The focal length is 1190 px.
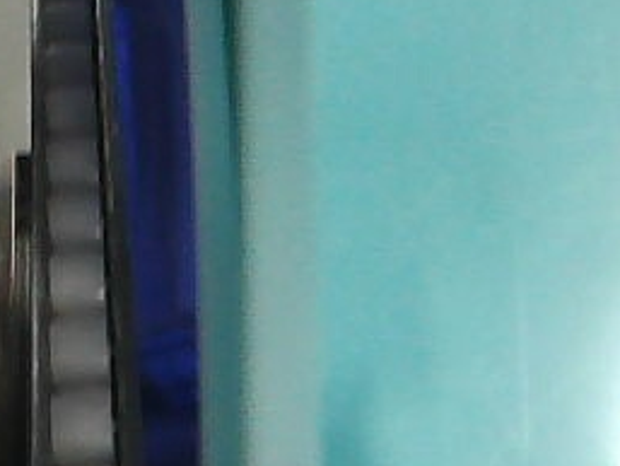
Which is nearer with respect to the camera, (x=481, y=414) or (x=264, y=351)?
(x=264, y=351)

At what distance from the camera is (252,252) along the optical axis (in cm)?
8.2

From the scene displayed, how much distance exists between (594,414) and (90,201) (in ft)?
1.252

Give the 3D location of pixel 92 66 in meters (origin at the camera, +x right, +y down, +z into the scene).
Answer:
(-0.107, -0.082, 0.594)

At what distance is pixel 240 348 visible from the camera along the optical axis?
8.3 centimetres

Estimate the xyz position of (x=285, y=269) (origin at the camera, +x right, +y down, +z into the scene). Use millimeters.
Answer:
(-2, 2, 81)

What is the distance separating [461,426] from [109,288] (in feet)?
1.086

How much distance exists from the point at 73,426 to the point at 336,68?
29.5 centimetres

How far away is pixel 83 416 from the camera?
0.458 metres

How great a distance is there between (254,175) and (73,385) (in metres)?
0.398

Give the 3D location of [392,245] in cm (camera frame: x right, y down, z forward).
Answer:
(1.3, 0.2, 18.9)

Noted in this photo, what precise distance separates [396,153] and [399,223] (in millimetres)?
11

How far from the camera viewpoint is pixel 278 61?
0.276 feet

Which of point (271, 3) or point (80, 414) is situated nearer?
point (271, 3)

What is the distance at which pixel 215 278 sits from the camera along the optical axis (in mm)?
89

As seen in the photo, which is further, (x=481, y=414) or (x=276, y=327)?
(x=481, y=414)

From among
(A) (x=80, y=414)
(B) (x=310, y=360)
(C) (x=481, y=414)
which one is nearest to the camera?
(B) (x=310, y=360)

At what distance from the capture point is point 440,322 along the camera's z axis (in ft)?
0.612

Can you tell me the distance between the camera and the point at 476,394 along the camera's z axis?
0.186m

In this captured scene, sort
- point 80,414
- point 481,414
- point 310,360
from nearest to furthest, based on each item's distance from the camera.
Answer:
point 310,360 → point 481,414 → point 80,414

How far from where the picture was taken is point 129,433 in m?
0.452

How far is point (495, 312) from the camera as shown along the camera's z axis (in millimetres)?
186
